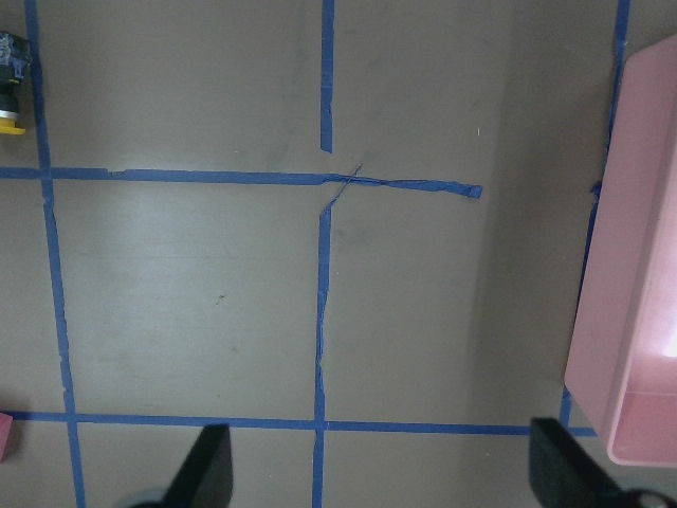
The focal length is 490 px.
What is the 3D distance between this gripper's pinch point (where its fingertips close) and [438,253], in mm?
294

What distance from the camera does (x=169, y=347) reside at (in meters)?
0.460

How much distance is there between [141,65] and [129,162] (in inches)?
3.19

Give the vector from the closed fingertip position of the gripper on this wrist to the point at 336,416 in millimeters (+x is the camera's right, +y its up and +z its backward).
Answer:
(-15, -97, -313)

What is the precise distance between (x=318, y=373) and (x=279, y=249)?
0.124 m

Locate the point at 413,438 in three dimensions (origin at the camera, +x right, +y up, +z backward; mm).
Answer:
(71, -178, -478)

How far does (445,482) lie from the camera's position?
488 mm

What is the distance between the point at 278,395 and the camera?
0.469 m

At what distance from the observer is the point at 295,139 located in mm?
417

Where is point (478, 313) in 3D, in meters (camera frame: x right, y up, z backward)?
(0.127, -0.053, -0.450)

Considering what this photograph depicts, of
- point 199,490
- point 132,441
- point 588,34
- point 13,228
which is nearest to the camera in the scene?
point 199,490

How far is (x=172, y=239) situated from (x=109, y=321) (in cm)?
10.1

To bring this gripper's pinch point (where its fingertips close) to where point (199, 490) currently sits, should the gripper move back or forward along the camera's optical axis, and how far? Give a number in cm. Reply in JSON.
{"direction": "back", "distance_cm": 4.6}

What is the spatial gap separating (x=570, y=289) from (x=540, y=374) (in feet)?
0.281

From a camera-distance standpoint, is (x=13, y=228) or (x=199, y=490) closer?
(x=199, y=490)

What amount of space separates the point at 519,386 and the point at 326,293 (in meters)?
0.205

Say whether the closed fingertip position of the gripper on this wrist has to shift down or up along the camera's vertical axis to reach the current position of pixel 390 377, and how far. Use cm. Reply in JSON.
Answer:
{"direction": "down", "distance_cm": 5.7}

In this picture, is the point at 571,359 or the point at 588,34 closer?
the point at 588,34

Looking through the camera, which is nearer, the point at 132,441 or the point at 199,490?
the point at 199,490

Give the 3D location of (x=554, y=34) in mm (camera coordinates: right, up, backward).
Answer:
(174, 180, -397)

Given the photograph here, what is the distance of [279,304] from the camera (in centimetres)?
44.9

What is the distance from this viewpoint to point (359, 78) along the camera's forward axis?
1.331 ft

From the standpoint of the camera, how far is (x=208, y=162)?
1.383ft

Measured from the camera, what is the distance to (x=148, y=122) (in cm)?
41.5

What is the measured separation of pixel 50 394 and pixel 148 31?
34.7cm

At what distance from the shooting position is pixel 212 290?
44.7 centimetres

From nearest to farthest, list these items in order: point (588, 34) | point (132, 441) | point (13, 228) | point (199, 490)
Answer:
1. point (199, 490)
2. point (588, 34)
3. point (13, 228)
4. point (132, 441)
